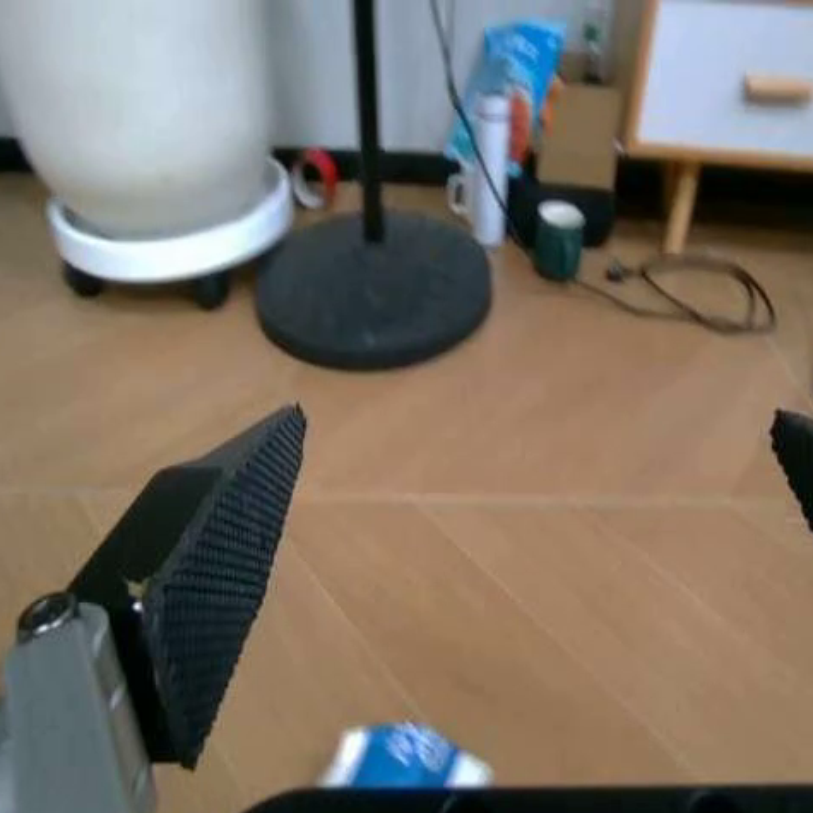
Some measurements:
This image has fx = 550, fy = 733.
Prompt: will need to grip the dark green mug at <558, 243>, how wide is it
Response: 86mm

